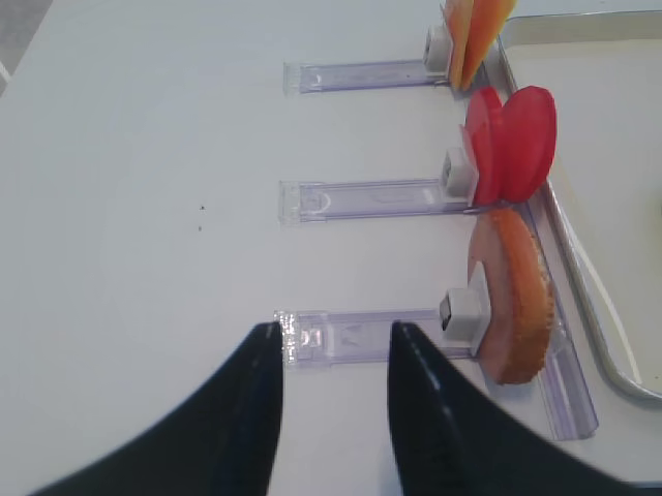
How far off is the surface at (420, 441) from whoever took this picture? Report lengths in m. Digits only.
0.087
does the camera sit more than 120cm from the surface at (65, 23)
No.
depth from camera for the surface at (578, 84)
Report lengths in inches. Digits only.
17.8
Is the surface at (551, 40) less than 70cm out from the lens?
Yes.
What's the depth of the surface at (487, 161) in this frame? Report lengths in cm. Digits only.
33.1
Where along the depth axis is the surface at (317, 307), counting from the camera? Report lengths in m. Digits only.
0.341
